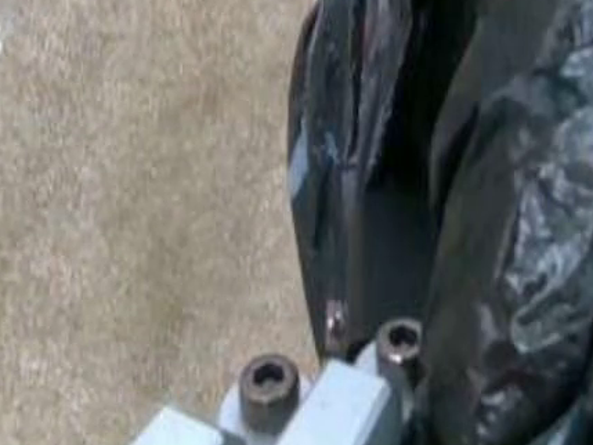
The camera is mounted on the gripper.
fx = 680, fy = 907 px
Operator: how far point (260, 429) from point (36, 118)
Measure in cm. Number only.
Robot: 30.1
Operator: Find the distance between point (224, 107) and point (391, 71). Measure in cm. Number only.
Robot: 27.4
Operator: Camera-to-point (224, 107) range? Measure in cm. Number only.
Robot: 38.9
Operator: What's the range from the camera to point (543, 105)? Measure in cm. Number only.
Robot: 7.5
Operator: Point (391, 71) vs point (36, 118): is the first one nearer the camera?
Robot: Yes.
